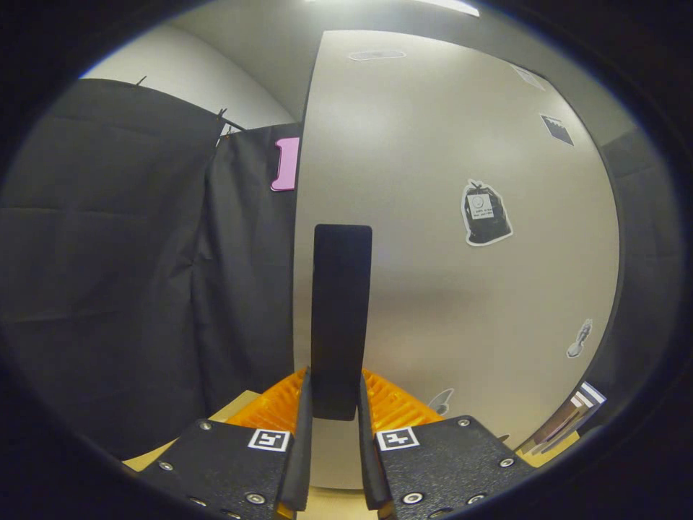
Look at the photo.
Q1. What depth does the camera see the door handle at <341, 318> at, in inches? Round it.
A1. ~5in

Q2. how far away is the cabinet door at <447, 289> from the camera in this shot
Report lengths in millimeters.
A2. ~157mm

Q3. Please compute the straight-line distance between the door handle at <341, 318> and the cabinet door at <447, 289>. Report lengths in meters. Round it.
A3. ~0.09m

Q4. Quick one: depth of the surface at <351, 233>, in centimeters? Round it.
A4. ~12cm

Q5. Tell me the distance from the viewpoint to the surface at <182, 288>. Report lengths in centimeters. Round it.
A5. ~85cm

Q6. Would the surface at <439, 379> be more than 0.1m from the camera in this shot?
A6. yes

